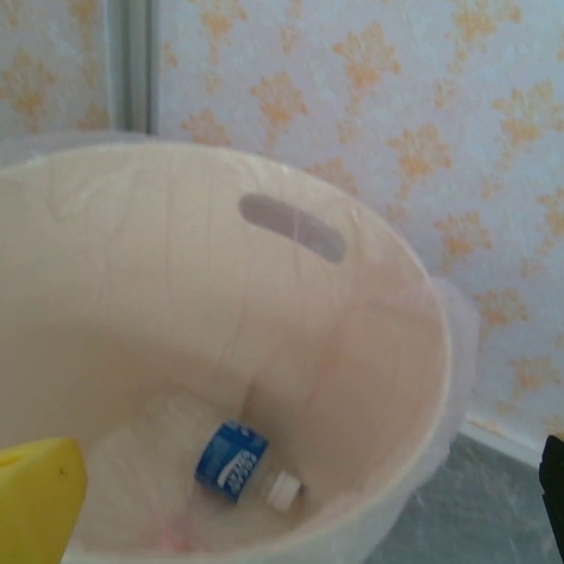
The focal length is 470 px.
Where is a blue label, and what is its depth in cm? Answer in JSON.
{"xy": [231, 457], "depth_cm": 41.4}
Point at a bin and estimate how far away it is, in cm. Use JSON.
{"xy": [104, 274], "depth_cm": 34.6}
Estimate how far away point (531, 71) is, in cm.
36.2
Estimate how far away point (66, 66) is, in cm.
40.0
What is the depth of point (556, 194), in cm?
40.8
